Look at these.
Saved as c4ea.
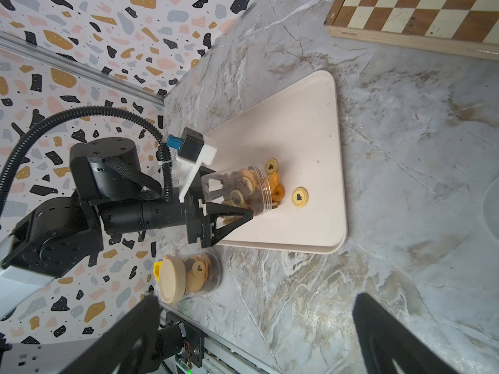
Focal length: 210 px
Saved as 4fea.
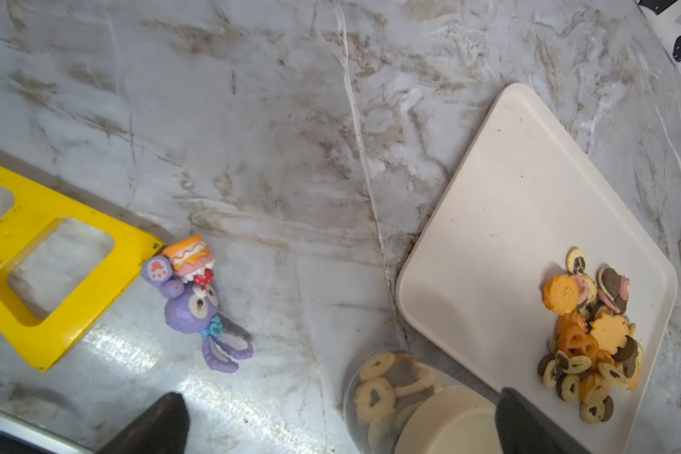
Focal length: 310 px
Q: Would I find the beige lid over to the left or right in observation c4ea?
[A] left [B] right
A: A
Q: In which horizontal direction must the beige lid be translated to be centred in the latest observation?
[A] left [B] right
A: A
